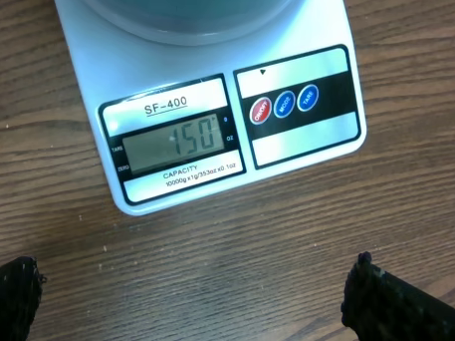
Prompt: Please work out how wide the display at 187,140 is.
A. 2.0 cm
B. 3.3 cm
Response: A

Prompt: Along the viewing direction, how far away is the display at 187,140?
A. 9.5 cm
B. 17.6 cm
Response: B

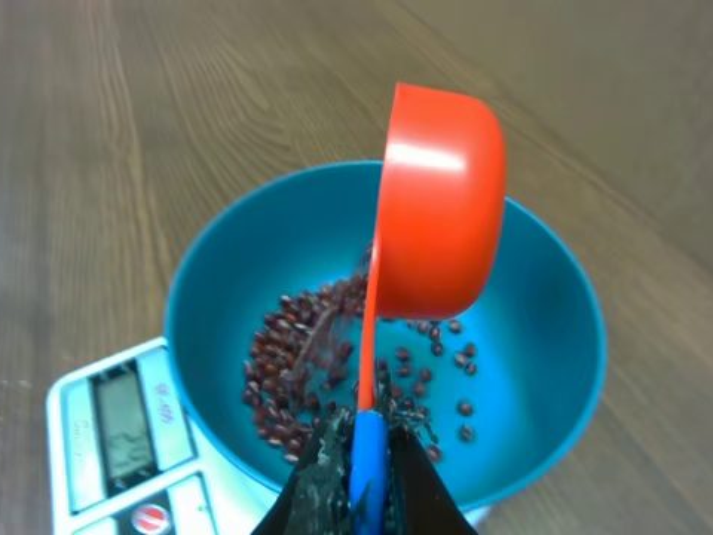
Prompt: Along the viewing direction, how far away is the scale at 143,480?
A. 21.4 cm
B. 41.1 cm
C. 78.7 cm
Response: A

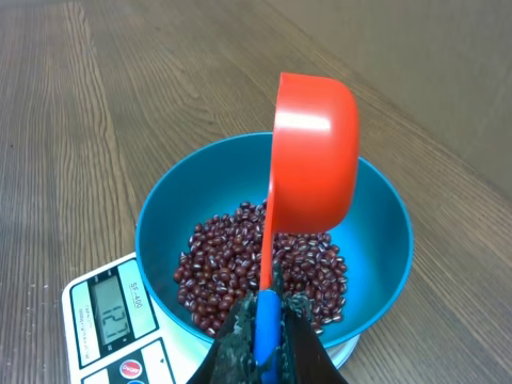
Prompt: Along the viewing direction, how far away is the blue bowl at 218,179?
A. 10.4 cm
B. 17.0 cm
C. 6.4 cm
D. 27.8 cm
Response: D

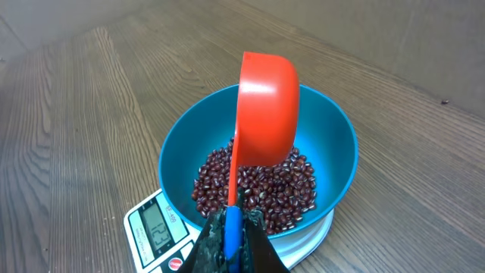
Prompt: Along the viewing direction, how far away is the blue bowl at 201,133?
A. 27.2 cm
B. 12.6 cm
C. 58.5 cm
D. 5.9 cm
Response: A

